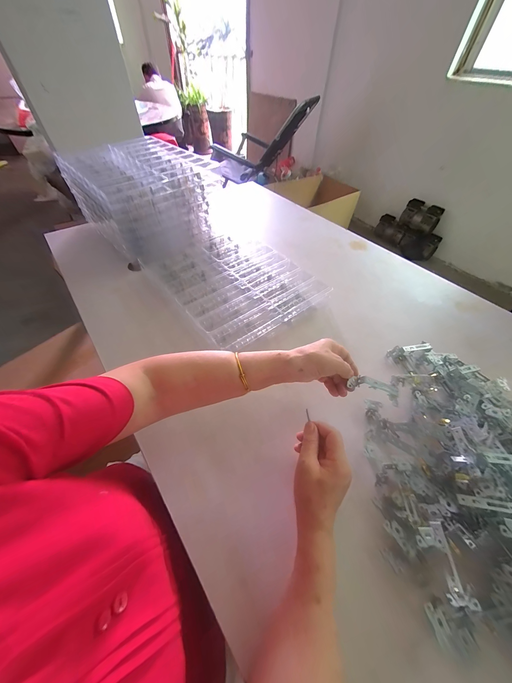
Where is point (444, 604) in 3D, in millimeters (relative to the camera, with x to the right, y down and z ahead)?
(239, 333, 304)

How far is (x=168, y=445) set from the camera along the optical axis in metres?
0.40

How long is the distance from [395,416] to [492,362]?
12.14 inches

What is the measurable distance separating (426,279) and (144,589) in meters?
0.91

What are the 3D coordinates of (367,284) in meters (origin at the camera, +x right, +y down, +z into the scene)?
(0.335, -0.171, 0.721)

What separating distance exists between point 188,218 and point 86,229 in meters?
0.41

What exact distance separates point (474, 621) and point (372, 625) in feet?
0.39

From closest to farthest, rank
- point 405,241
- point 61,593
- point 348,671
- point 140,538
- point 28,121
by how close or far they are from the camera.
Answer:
point 61,593
point 140,538
point 348,671
point 28,121
point 405,241

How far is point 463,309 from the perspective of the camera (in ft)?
2.12

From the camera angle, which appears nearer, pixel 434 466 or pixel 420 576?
pixel 420 576

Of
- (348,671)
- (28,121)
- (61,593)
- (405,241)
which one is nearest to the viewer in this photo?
(61,593)

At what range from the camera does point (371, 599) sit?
0.33m

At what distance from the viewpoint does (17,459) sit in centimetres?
19.5

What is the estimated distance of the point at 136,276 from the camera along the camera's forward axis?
0.71 metres

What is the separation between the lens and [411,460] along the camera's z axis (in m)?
0.37

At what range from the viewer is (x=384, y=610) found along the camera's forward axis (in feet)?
1.01

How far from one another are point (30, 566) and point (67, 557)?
0.02 m

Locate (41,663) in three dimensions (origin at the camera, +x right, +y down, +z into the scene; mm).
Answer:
(-133, 199, 148)

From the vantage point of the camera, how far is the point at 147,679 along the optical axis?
0.18 meters

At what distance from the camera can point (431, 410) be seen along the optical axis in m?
0.45

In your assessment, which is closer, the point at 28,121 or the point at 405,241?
the point at 28,121

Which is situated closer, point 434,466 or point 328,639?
point 328,639

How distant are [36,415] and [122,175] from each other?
72.1 centimetres
